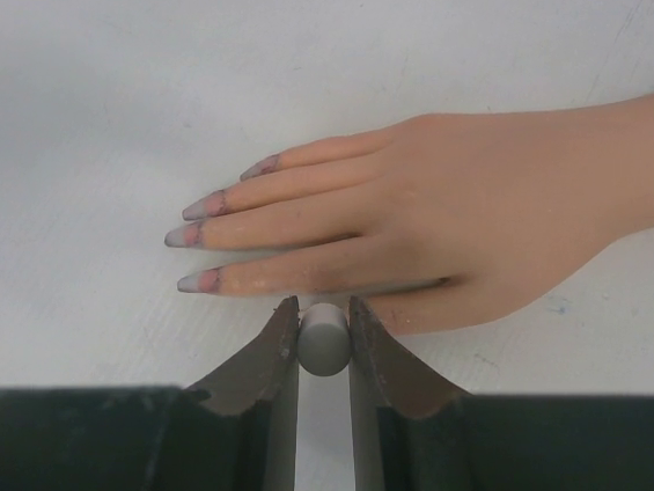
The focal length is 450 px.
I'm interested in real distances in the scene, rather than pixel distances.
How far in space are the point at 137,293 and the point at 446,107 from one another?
16.1 centimetres

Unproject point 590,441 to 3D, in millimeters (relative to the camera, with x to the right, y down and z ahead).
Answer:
(19, 14, 32)

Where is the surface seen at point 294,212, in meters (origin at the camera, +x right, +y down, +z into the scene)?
(-0.012, -0.013, 0.175)

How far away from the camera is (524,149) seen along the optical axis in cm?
16.3

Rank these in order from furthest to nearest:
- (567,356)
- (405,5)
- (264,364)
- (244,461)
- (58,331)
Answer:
(405,5), (58,331), (567,356), (264,364), (244,461)

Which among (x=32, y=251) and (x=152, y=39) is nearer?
(x=32, y=251)

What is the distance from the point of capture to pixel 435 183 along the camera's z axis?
16.3cm

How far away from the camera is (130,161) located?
0.215 metres

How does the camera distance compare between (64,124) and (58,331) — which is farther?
(64,124)

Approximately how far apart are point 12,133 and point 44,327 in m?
0.101

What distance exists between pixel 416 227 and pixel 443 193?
16mm

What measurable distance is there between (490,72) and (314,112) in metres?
0.083

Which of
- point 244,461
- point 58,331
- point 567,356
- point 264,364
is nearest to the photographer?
point 244,461

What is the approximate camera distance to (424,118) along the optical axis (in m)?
0.182

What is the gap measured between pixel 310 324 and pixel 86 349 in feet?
0.406

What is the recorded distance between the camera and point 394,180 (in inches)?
6.62

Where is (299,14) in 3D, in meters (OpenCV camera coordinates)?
(-0.014, -0.114, 0.225)

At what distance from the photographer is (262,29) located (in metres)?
0.226

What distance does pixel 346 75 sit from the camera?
21.4 cm

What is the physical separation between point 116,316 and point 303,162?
0.347 ft

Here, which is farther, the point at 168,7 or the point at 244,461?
the point at 168,7

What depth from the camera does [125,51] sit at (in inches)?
9.08

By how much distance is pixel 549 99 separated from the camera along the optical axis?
20.1 cm
